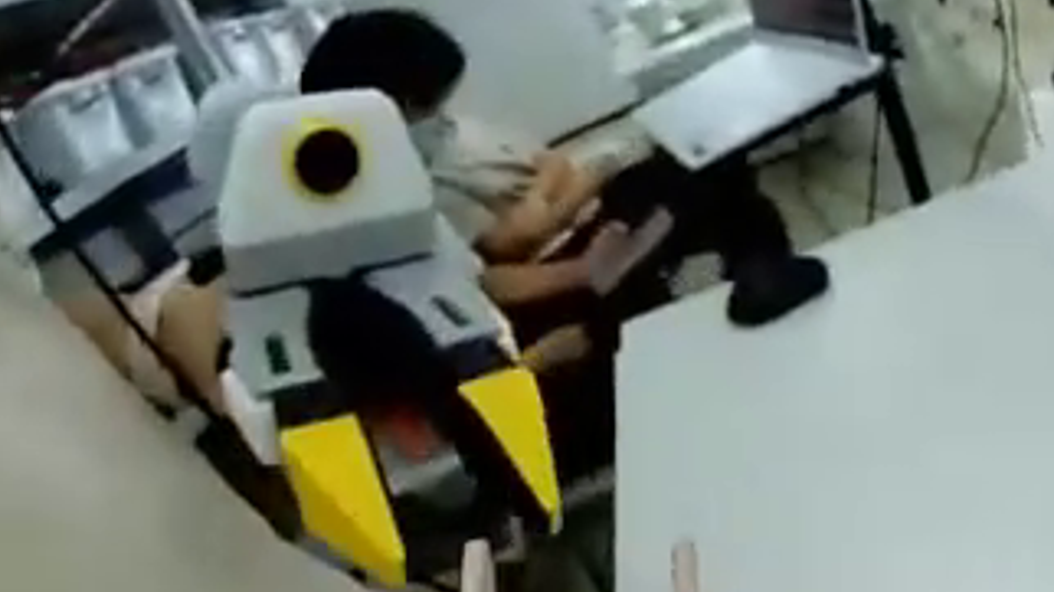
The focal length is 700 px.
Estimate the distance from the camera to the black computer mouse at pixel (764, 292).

614 millimetres.

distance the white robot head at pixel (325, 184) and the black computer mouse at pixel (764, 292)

468 millimetres.

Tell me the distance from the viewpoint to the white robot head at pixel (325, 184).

225 millimetres.

